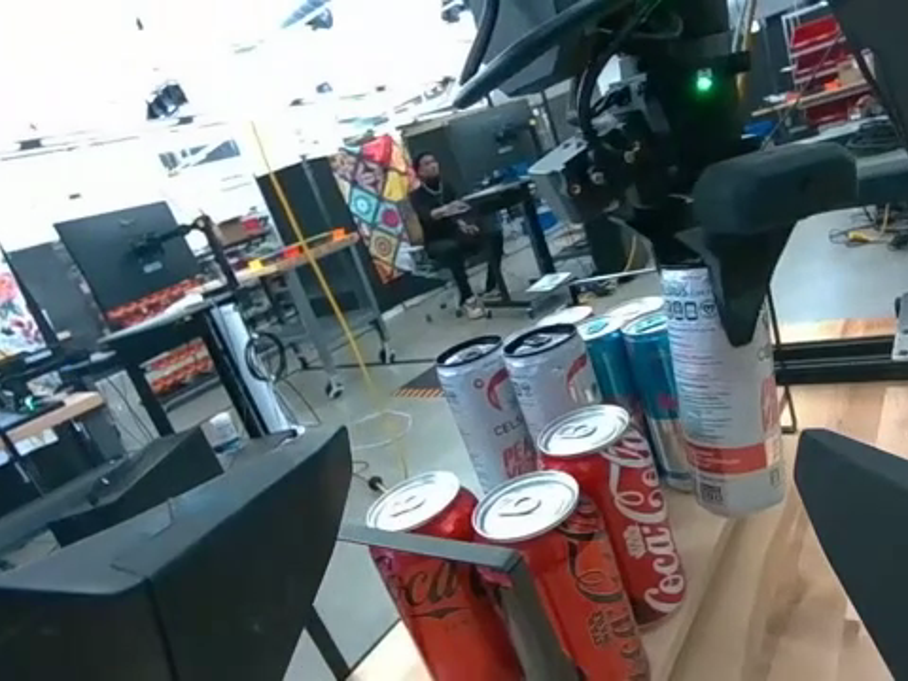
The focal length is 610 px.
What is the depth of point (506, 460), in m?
0.46
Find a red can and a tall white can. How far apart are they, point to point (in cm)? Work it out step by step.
Red can: at (593, 443), depth ≈ 33.0 cm
Tall white can: at (723, 371), depth ≈ 34.3 cm
Offset in the image plane ≈ 8.4 cm
Depth offset = 34.3 − 33.0 = 1.3 cm
Total distance = √(offset in the image plane² + depth offset²) = √(8.4² + 1.3²) = 8.5 cm
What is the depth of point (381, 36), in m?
5.42
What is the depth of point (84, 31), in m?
4.37
